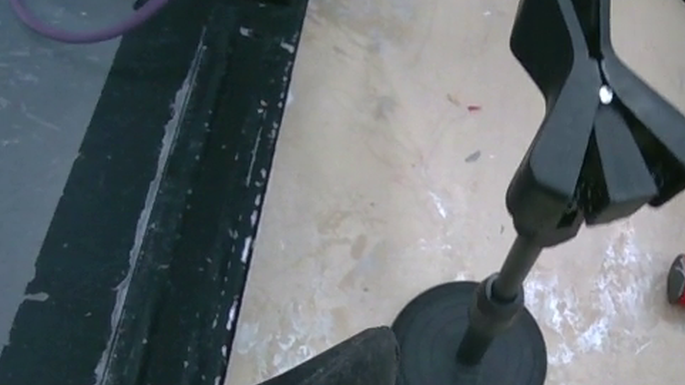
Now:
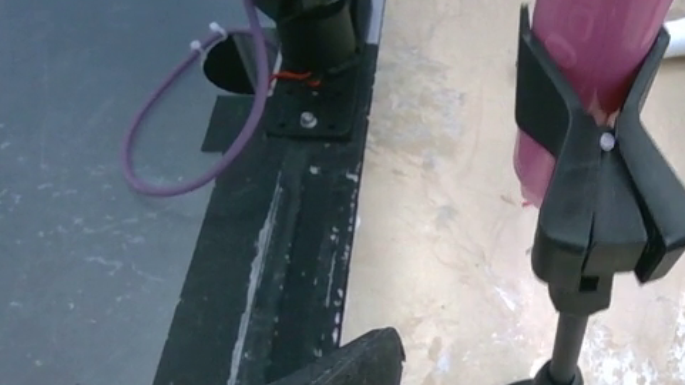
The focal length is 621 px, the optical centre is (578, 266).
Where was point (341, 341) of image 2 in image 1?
[259, 225]
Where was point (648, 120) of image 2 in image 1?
[611, 39]
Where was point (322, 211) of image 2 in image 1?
[250, 80]
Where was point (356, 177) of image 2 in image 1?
[292, 48]
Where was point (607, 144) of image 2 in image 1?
moved
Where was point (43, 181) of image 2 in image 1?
out of view
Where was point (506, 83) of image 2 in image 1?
out of view
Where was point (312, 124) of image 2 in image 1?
out of view
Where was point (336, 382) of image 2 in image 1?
on the gripper
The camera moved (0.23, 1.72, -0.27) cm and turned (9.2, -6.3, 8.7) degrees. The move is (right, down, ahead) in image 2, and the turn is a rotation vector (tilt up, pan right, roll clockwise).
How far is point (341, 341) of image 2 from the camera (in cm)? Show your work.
In image 1: (259, 225)
Lens distortion: small
With the camera's turn undone = (259, 225) rotated by (-9.2, 6.3, -8.7) degrees = (344, 366)
Shift in y = 366 - 341 = 25 px
Pixels from centre = 366 - 266 = 100 px
Depth = (focal length · move down - pixels from centre · move ahead) / shift = (621 · 1.72 - 100 · (-0.27)) / 25 = (1068.12 - (-27)) / 25 = 1095.12 / 25 = 43.8 cm
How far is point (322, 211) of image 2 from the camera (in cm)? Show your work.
In image 1: (250, 80)
Lens distortion: small
With the camera's turn undone = (250, 80) rotated by (-9.2, 6.3, -8.7) degrees = (325, 233)
Shift in y = 233 - 211 = 22 px
Pixels from centre = 233 - 266 = -33 px
Depth = (focal length · move down - pixels from centre · move ahead) / shift = (621 · 1.72 - (-33) · (-0.27)) / 22 = (1068.12 - 8.91) / 22 = 1059.21 / 22 = 48.1 cm
